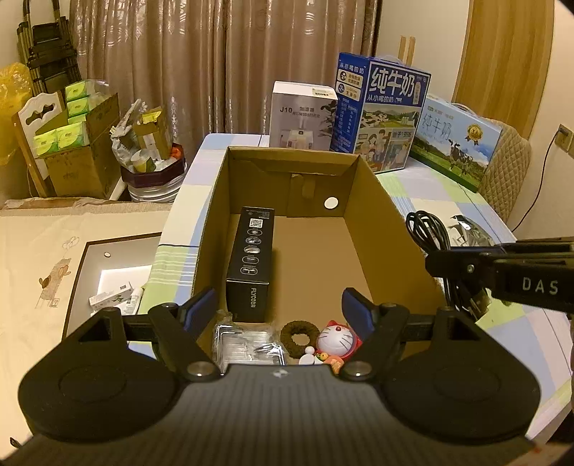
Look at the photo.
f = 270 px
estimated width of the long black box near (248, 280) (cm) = 4.4
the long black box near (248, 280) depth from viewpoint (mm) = 258
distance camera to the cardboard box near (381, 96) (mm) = 475
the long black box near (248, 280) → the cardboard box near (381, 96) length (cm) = 45.7
